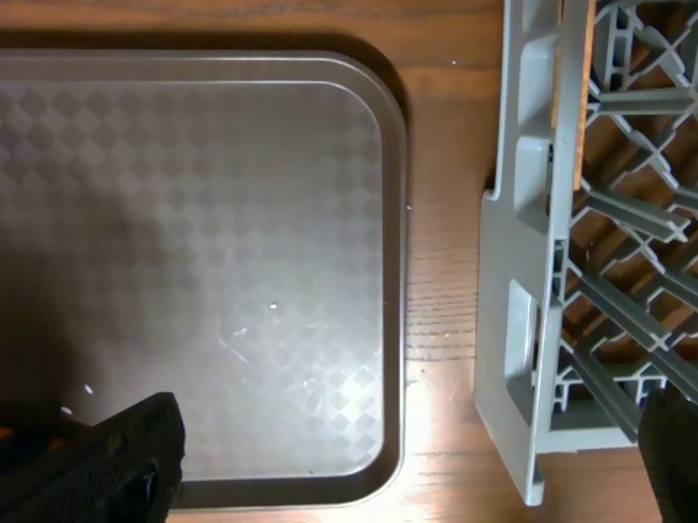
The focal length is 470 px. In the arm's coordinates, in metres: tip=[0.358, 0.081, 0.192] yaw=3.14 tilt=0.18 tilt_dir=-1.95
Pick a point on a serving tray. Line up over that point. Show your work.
Serving tray: at (230, 218)
Going straight down, the gripper lands at: (380, 229)
Gap right in the image ≈ -0.091 m
Gap up in the image ≈ 0.008 m
Image right, in the arm's axes = (cos(yaw), sin(yaw)) = (cos(3.14), sin(3.14)) = (-1.000, 0.002)
Image up, in the arm's axes = (-sin(yaw), cos(yaw)) = (-0.002, -1.000)
Move = gap right × image right + gap up × image up = -0.091 × (-1.000, 0.002) + 0.008 × (-0.002, -1.000) = (0.091, -0.008) m
Target = tip + move = (0.358, 0.081) + (0.091, -0.008) = (0.449, 0.073) m
Length of the move = √(0.091² + (-0.008)²) = 0.091 m
Lined up already (within 0.02 m)? 0.091 ≥ 0.02, so no
